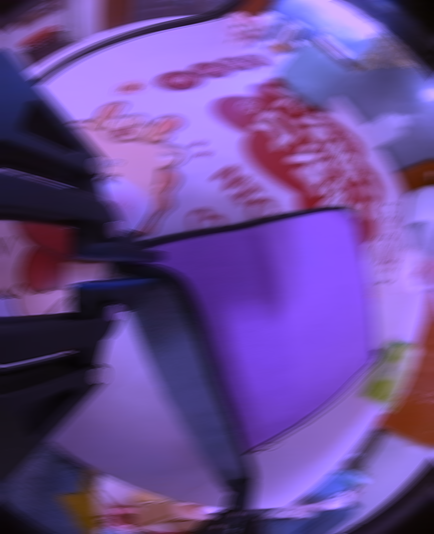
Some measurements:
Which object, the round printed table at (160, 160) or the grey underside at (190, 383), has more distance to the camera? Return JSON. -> {"answer": "round printed table"}
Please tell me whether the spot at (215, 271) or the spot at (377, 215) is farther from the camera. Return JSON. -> {"answer": "spot at (377, 215)"}
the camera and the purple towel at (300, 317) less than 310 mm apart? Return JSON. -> {"answer": true}
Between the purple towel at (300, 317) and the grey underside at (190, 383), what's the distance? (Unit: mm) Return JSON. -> {"answer_mm": 140}
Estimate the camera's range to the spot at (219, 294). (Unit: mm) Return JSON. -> {"answer_mm": 188}
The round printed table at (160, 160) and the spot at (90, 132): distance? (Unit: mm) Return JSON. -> {"answer_mm": 95}
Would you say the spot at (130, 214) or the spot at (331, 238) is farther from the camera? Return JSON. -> {"answer": "spot at (331, 238)"}
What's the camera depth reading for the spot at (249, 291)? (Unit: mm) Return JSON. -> {"answer_mm": 196}
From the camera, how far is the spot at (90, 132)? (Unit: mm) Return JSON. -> {"answer_mm": 165}
